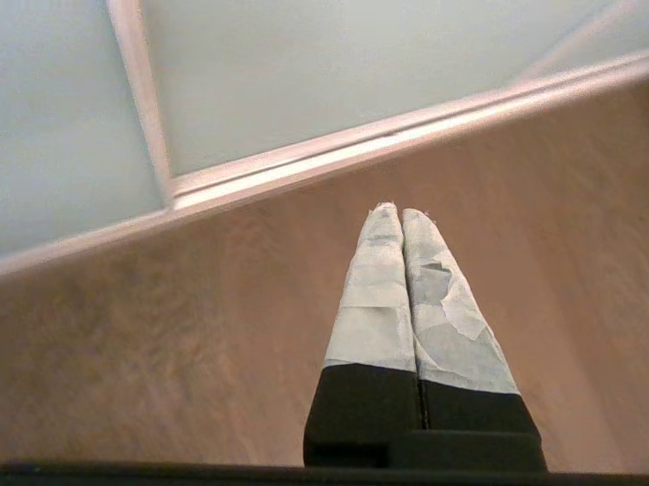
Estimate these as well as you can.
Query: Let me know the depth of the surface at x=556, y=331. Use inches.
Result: 36.4
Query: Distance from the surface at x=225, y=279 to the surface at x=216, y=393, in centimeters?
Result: 18.7
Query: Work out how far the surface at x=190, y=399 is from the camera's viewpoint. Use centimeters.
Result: 71.1
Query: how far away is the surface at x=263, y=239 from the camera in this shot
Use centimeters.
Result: 74.9
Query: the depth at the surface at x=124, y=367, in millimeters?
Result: 702
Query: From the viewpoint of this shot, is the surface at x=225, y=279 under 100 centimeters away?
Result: yep
